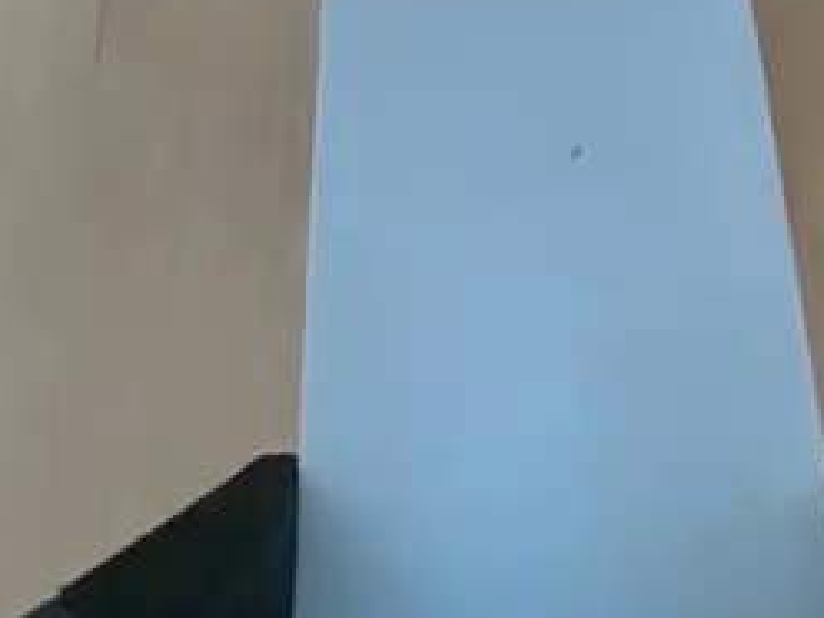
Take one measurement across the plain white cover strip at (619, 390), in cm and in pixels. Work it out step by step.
True size ≈ 4.7 cm
Edges: (304, 390), (812, 390)
Size in pixels = 812 − 304 = 508 px
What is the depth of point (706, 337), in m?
0.10
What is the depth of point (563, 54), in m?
0.11
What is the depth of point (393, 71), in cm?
11.2
